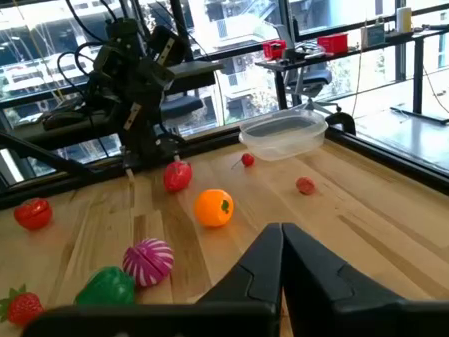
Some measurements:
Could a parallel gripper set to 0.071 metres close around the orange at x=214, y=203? Yes
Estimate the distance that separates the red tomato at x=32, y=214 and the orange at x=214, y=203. Looks like 0.330 metres.
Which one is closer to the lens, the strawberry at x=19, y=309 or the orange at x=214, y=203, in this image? The strawberry is closer to the camera.
